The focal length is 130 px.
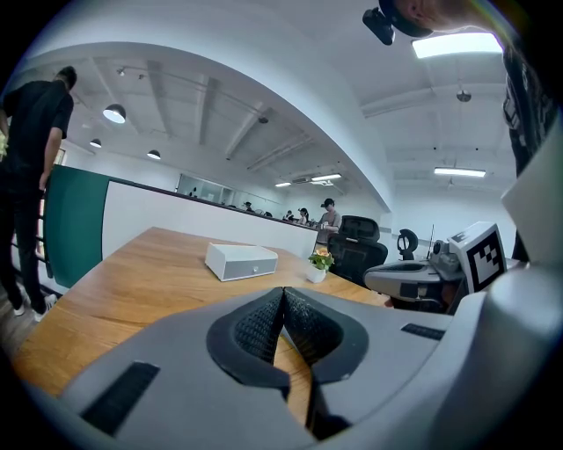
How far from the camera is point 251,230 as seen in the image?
1.011m

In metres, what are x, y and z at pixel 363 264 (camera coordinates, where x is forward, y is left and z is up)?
(0.912, -0.639, -0.320)

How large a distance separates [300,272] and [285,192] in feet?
17.359

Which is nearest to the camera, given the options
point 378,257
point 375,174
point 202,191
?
point 378,257

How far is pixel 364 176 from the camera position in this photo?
2.114 m

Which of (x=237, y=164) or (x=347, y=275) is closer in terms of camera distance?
(x=347, y=275)

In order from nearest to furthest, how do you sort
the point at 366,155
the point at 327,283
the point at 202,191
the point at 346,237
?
1. the point at 327,283
2. the point at 346,237
3. the point at 366,155
4. the point at 202,191

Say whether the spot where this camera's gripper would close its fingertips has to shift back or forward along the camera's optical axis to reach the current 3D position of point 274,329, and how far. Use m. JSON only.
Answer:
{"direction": "back", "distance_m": 0.024}

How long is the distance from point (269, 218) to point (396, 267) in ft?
3.195

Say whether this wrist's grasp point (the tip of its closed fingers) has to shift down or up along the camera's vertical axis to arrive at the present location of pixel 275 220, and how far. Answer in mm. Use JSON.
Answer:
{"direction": "up", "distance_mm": 86}

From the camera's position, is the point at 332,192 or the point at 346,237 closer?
the point at 346,237

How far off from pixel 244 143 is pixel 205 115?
1658mm

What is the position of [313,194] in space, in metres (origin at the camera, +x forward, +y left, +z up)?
(5.520, -1.381, 1.254)

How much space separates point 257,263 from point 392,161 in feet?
14.017

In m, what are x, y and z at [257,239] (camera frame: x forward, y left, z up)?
(1.054, 0.193, -0.126)

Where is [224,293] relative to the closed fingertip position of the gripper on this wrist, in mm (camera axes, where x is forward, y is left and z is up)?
(200, 156, -131)

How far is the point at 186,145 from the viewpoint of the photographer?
4055 mm

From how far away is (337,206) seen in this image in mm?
4873

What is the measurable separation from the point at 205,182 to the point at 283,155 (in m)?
3.231

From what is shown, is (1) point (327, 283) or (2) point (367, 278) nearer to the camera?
(2) point (367, 278)

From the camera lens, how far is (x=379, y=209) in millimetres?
3760

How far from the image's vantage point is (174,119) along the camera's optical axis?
293.1 cm

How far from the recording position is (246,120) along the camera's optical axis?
3141 mm

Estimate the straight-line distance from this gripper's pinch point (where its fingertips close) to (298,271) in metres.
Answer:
0.593

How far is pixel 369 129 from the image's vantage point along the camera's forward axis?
212.7cm

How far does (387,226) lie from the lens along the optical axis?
11.541 feet

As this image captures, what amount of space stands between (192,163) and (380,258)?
5.996 metres
